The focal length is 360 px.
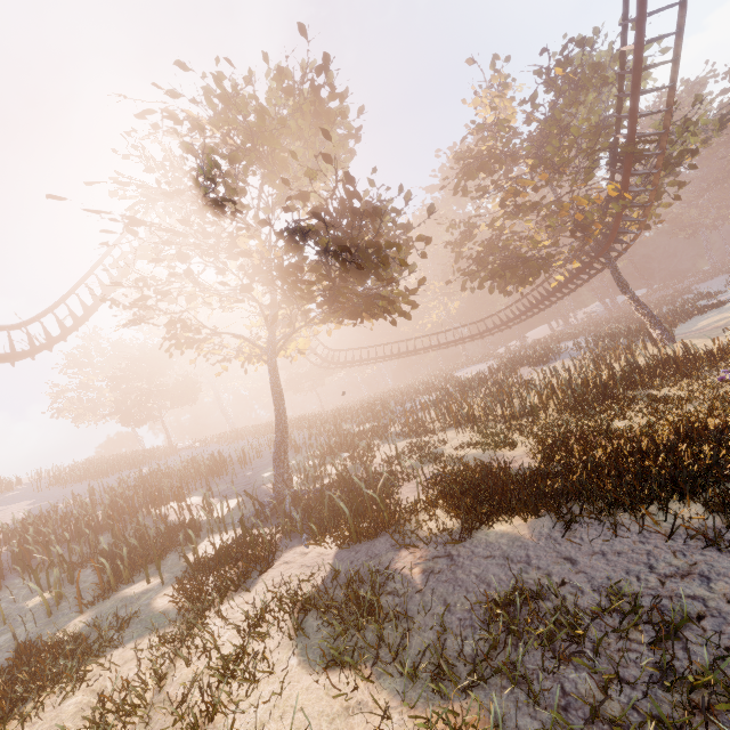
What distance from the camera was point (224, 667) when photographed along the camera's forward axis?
17.3 feet

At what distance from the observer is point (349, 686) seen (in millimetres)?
4492

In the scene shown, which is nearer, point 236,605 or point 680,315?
point 236,605

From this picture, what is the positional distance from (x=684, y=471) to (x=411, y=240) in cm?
1121

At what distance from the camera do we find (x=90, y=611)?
869cm

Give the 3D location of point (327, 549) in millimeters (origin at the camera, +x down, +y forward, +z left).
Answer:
(4325, 8570, 870)

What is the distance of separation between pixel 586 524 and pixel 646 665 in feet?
9.78

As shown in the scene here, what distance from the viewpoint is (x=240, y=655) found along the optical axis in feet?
18.8

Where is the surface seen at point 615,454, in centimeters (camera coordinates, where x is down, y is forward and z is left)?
(201, 819, -562)

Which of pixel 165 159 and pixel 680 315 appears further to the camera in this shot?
pixel 680 315

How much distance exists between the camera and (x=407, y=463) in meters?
12.9

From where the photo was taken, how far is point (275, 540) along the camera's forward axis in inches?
362

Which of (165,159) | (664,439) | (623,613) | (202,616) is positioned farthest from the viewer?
(165,159)

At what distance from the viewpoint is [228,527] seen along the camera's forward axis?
1202 centimetres

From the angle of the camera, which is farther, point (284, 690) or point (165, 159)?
point (165, 159)

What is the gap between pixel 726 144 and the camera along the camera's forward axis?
56.4 m

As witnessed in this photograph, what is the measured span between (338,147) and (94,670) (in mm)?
16048

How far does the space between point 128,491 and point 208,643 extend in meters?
16.4

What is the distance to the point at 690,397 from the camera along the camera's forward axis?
39.2ft

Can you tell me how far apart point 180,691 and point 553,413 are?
14.6 meters

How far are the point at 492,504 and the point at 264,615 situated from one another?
4.89 metres

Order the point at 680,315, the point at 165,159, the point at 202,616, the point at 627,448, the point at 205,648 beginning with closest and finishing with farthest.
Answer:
the point at 205,648
the point at 202,616
the point at 627,448
the point at 165,159
the point at 680,315

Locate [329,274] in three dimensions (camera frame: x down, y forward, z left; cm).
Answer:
(-286, 1151, 113)
